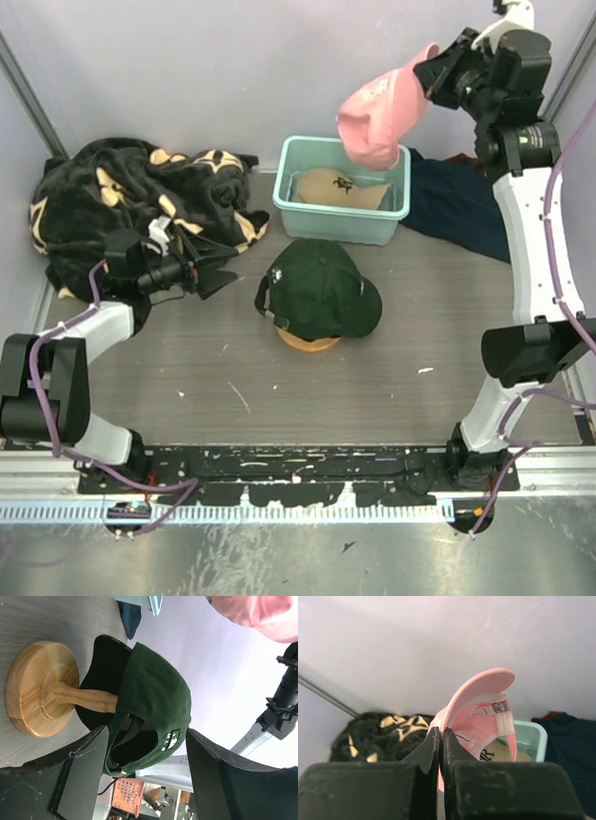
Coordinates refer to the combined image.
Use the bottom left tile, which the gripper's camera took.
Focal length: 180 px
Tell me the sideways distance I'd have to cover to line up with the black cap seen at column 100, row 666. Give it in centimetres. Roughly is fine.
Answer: 9 cm to the left
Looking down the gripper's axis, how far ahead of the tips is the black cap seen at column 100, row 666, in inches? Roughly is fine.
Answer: 7 in
